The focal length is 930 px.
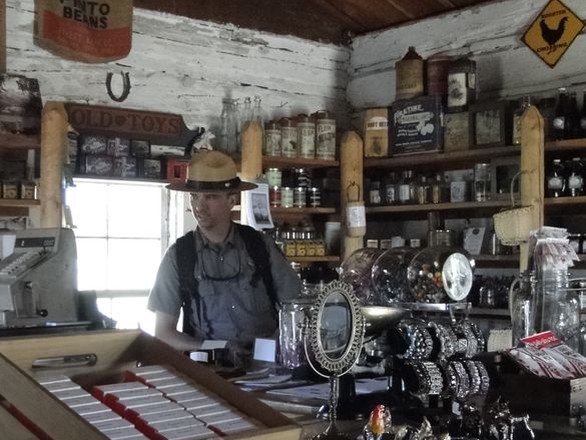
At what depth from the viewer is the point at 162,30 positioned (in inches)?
236

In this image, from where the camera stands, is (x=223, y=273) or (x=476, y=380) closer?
(x=476, y=380)

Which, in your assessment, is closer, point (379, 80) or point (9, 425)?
point (9, 425)

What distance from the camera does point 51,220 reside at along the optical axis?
472 centimetres

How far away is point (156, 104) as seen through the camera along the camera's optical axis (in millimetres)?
5934

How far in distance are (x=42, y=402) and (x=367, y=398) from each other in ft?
3.62

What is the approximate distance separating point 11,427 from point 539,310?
1640 millimetres

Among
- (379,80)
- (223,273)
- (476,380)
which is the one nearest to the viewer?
(476,380)

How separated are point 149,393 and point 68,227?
2982mm

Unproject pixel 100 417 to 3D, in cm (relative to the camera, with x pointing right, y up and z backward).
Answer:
(-27, -27, -126)

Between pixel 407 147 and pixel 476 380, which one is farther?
pixel 407 147

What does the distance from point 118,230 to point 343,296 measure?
4.04 meters

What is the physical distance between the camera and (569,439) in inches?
78.6

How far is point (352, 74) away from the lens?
7171 mm

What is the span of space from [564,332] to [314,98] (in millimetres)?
4630

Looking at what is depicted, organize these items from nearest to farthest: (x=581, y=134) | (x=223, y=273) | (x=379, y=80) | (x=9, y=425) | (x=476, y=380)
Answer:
1. (x=9, y=425)
2. (x=476, y=380)
3. (x=223, y=273)
4. (x=581, y=134)
5. (x=379, y=80)

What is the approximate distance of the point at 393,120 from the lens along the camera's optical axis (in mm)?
6190

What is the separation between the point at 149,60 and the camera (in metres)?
5.92

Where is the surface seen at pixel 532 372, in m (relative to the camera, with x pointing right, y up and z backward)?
(0.56, -0.36, -2.20)

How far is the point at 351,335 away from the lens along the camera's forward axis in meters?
1.97

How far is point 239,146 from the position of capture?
6.09 m

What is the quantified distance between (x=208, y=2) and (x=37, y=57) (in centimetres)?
141

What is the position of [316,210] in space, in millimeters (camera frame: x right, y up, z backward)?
(149, 57, -6197)
